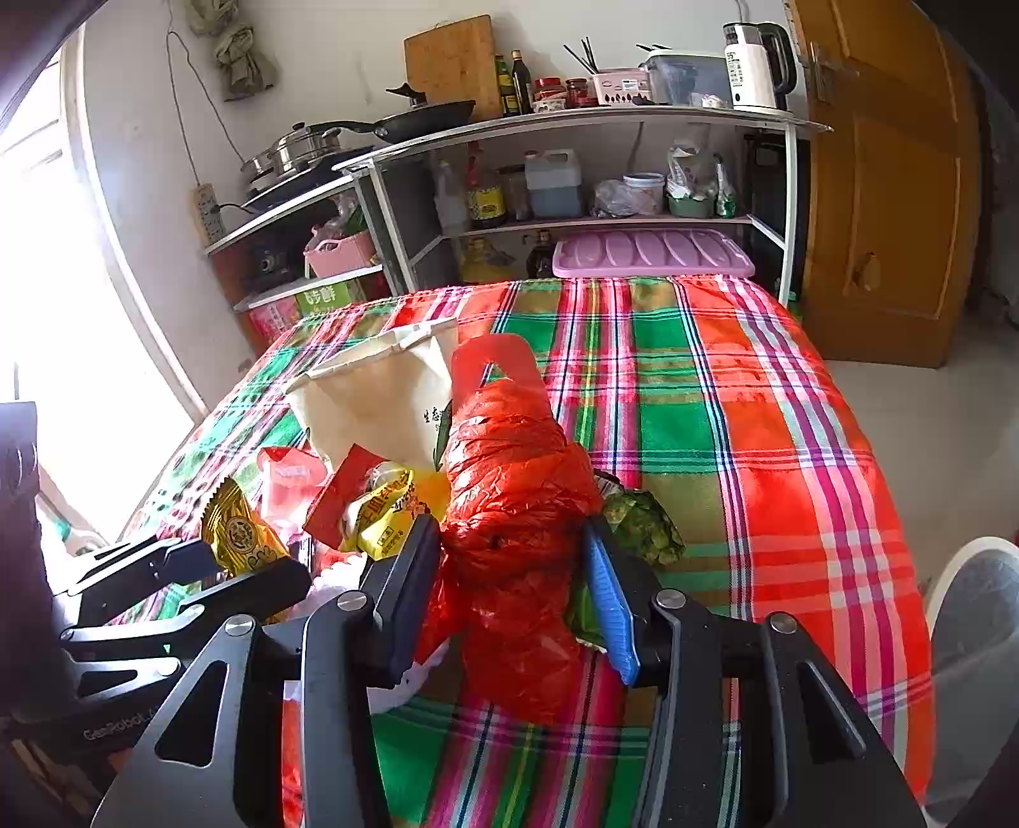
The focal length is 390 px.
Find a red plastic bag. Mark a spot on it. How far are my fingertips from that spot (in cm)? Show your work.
Where the fingertips would meet: at (509, 537), depth: about 12.9 cm
Red plastic bag: at (521, 484), depth: about 10.8 cm
Forward = object depth - fingertip depth = 10.8 - 12.9 = -2.1 cm
Right of the fingertips: about 0.3 cm
Down from the fingertips: about -2.1 cm
Total distance = sqrt(forward^2 + right^2 + down^2) = sqrt((-2.1)^2 + 0.3^2 + (-2.1)^2) = 3.0 cm
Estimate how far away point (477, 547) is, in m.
0.107
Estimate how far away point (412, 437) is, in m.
0.171
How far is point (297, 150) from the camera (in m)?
0.818
